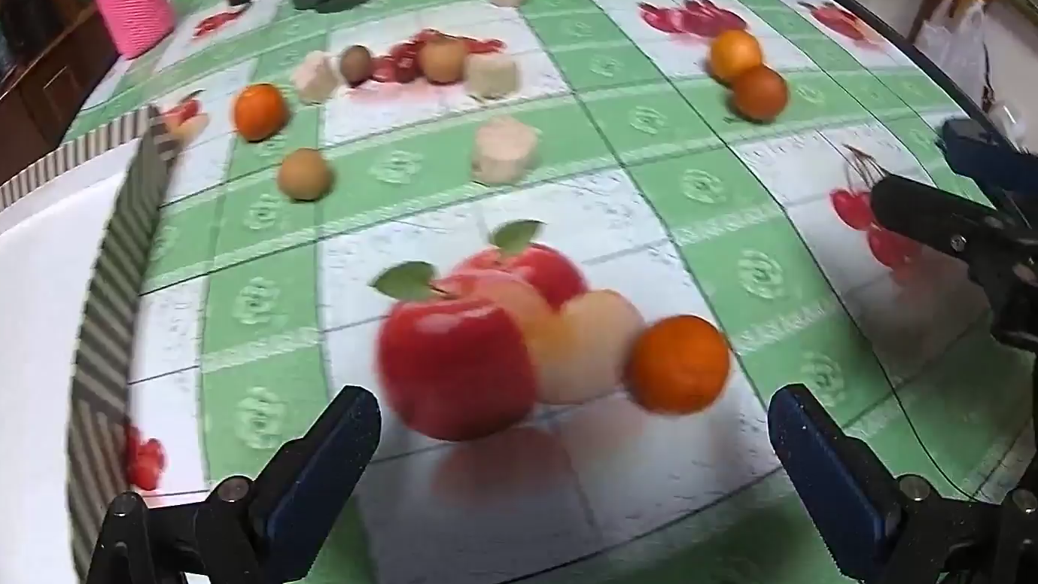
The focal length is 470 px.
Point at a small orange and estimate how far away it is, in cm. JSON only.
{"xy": [677, 371], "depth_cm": 13.2}
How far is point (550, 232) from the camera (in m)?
0.182
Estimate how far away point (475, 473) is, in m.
0.127
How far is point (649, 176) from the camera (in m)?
0.205
